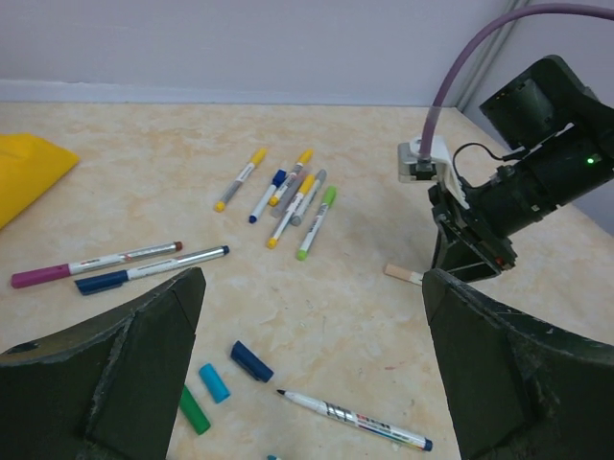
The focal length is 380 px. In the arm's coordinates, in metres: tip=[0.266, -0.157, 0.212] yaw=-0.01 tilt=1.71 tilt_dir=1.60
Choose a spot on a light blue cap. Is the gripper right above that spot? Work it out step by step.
Light blue cap: at (214, 383)
Where the gripper would land: (248, 448)
Gap right in the image ≈ -0.034 m
Gap up in the image ≈ 0.040 m
Image right, in the arm's axes = (cos(yaw), sin(yaw)) = (cos(-0.01), sin(-0.01)) = (1.000, -0.010)
Image up, in the arm's axes = (-sin(yaw), cos(yaw)) = (0.010, 1.000)
Move = gap right * image right + gap up * image up = -0.034 * (1.000, -0.010) + 0.040 * (0.010, 1.000) = (-0.034, 0.040) m
Target = tip + move = (0.266, -0.157) + (-0.034, 0.040) = (0.232, -0.117) m
Length of the move = sqrt((-0.034)^2 + 0.040^2) = 0.052 m
Lined up (within 0.02 m)? 0.052 >= 0.02, so no
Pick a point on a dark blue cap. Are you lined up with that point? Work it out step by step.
Dark blue cap: at (242, 355)
Where the gripper would land: (248, 448)
Gap right in the image ≈ -0.017 m
Gap up in the image ≈ 0.067 m
Image right, in the arm's axes = (cos(yaw), sin(yaw)) = (cos(-0.01), sin(-0.01)) = (1.000, -0.010)
Image up, in the arm's axes = (-sin(yaw), cos(yaw)) = (0.010, 1.000)
Move = gap right * image right + gap up * image up = -0.017 * (1.000, -0.010) + 0.067 * (0.010, 1.000) = (-0.016, 0.067) m
Target = tip + move = (0.266, -0.157) + (-0.016, 0.067) = (0.250, -0.090) m
Length of the move = sqrt((-0.016)^2 + 0.067^2) = 0.069 m
Lined up (within 0.02 m)? 0.069 >= 0.02, so no
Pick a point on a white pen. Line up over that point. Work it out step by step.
White pen: at (284, 220)
Where the gripper would land: (248, 448)
Gap right in the image ≈ 0.006 m
Gap up in the image ≈ 0.239 m
Image right, in the arm's axes = (cos(yaw), sin(yaw)) = (cos(-0.01), sin(-0.01)) = (1.000, -0.010)
Image up, in the arm's axes = (-sin(yaw), cos(yaw)) = (0.010, 1.000)
Move = gap right * image right + gap up * image up = 0.006 * (1.000, -0.010) + 0.239 * (0.010, 1.000) = (0.008, 0.239) m
Target = tip + move = (0.266, -0.157) + (0.008, 0.239) = (0.274, 0.082) m
Length of the move = sqrt(0.008^2 + 0.239^2) = 0.239 m
Already lined up (within 0.02 m)? 0.239 >= 0.02, so no
